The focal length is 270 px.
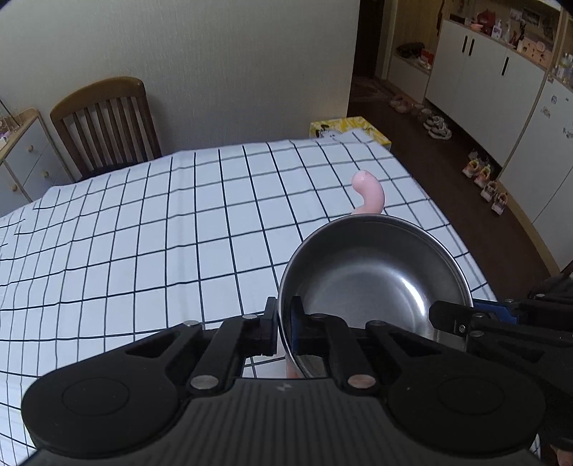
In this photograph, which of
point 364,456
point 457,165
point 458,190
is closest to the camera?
point 364,456

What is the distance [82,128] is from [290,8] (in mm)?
877

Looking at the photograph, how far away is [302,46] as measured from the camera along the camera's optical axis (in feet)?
2.570

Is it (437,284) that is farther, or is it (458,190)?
(458,190)

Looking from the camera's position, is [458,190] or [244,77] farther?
[458,190]

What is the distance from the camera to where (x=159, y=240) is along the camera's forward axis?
0.944ft

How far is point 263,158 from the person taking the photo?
0.371 metres

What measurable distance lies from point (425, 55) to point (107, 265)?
8.513 ft

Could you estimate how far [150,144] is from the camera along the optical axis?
82.0cm

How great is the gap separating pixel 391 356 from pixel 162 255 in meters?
0.265

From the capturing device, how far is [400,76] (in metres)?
2.058

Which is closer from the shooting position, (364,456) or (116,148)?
(364,456)

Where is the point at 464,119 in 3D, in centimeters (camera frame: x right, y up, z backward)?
(135.3, 89.1, -152.0)

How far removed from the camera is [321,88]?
0.949 m

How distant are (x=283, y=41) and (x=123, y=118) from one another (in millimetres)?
629

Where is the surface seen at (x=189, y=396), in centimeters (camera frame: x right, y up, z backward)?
(-2.3, -3.9, -5.5)

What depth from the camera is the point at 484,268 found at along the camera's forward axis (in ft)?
3.535

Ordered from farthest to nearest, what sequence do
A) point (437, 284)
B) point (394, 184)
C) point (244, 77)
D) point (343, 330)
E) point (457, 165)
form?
1. point (457, 165)
2. point (244, 77)
3. point (394, 184)
4. point (437, 284)
5. point (343, 330)

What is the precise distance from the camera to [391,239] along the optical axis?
0.171 meters

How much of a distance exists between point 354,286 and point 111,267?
263mm

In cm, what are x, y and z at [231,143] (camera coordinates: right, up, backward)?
(-21.4, 39.7, -105.8)

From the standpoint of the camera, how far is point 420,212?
0.314m

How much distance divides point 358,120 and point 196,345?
1.201m
